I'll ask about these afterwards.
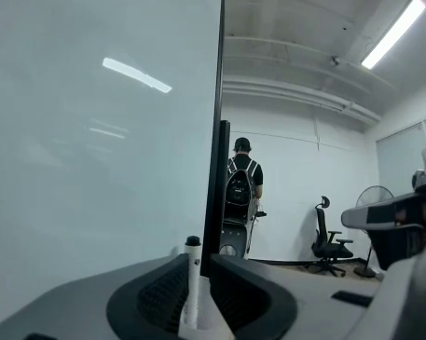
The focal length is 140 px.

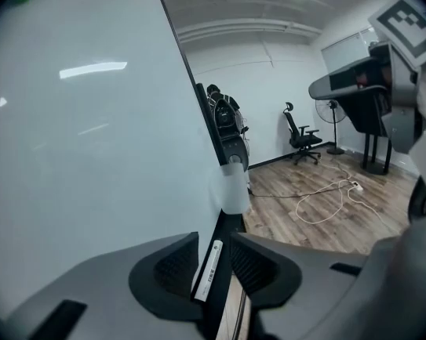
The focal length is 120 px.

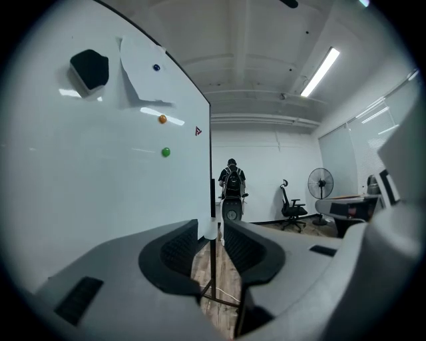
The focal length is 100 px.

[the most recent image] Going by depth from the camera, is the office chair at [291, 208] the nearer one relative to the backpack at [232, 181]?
nope

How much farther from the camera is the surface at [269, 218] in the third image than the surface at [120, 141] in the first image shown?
93.1 in

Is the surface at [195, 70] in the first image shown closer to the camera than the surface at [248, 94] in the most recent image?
yep

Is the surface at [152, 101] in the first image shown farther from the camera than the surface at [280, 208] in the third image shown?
nope

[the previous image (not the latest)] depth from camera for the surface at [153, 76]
5.7 in

